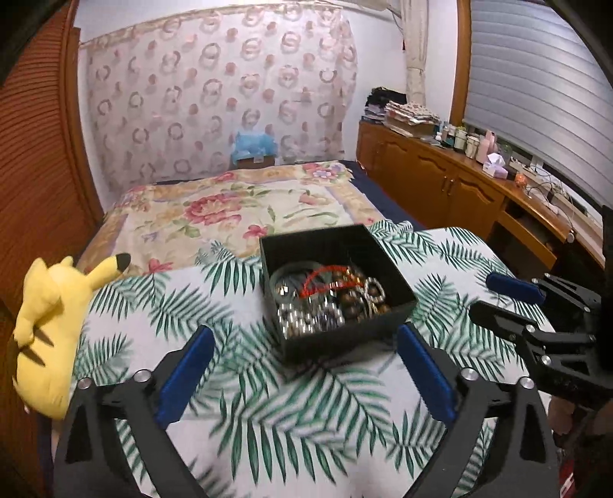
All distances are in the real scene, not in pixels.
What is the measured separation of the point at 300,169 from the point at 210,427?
1.353 m

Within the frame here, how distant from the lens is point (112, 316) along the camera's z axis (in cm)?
22.2

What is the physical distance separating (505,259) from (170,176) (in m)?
2.537

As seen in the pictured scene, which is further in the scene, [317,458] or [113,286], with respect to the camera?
[113,286]

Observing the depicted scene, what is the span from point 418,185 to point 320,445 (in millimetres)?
1651

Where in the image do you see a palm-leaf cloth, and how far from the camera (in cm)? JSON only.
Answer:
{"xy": [268, 402], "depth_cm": 17.9}

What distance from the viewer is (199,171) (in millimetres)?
1757

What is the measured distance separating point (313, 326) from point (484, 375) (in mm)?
211

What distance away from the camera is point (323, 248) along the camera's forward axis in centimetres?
28.7

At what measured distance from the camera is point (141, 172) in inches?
61.03

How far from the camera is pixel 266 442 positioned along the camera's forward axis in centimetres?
15.1

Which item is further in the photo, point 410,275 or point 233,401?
point 410,275

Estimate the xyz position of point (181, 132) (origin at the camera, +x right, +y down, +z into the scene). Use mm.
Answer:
(-999, -1023, 1489)

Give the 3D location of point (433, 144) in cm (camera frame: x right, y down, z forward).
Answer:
(87.1, -79.7, 130.7)

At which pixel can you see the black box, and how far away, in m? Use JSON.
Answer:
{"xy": [333, 291], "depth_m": 0.240}

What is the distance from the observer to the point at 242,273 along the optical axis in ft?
0.957

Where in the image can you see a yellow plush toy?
[50,326]

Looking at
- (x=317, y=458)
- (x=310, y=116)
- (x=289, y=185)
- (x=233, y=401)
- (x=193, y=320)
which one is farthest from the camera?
(x=310, y=116)

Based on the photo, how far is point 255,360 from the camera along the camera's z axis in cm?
20.9

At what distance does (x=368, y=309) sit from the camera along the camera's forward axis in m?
0.232
